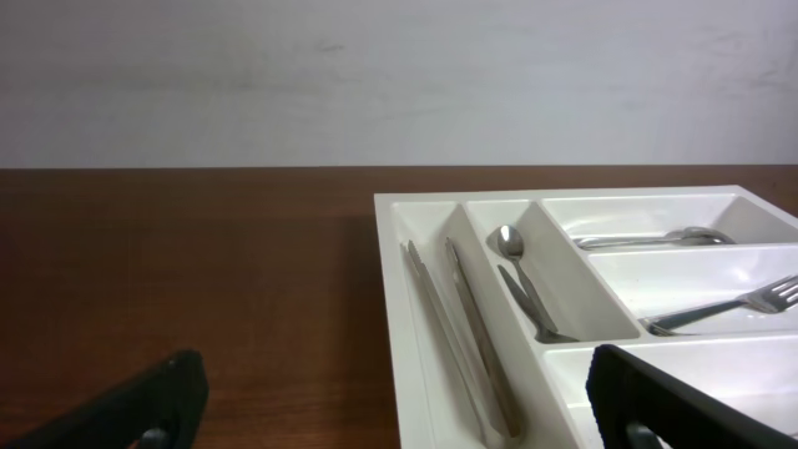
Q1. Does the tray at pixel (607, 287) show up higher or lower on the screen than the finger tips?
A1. In the photo, the tray at pixel (607, 287) appears higher than the finger tips.

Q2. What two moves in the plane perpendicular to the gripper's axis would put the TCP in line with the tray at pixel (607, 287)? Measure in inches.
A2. The alignment correction needed for the tray at pixel (607, 287) in gripper coordinates is 6.5in right and 4.5in down.

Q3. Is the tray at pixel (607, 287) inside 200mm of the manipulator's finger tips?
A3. No.

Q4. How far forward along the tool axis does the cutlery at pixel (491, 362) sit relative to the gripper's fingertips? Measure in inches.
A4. About 6.4in, forward only.

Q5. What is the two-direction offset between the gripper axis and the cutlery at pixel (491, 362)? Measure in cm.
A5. It's 7.0cm right and 15.8cm down in the gripper's frame.

